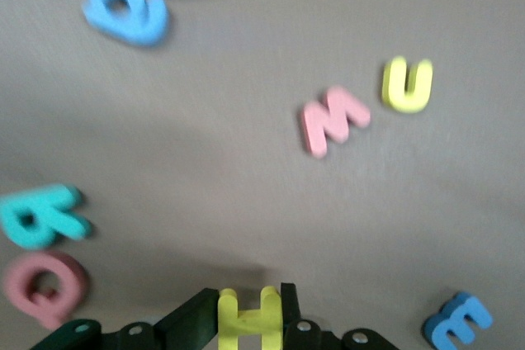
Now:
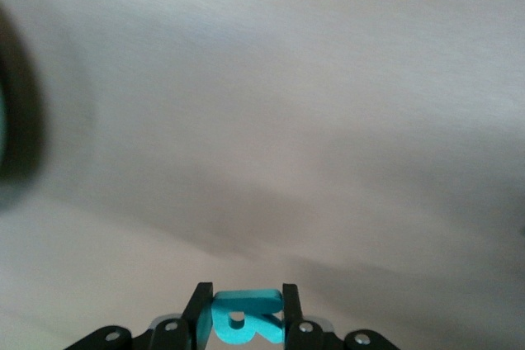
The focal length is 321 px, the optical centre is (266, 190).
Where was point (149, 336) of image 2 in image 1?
on the gripper
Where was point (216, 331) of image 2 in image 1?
moved
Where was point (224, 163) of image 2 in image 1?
out of view
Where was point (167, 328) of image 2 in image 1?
on the gripper
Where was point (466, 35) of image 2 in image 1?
out of view
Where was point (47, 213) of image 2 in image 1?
out of view
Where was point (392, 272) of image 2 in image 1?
out of view
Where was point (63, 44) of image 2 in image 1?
out of view
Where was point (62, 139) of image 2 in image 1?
out of view
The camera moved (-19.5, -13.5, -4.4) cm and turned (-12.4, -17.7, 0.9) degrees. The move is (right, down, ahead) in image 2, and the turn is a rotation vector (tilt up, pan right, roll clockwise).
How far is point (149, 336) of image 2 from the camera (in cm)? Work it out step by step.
In image 1: it moves with the camera, so can't triangulate
Depth by eye ≈ 11.9 cm
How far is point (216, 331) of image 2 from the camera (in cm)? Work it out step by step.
In image 1: it moved, so can't triangulate
Depth by eye ≈ 15.3 cm
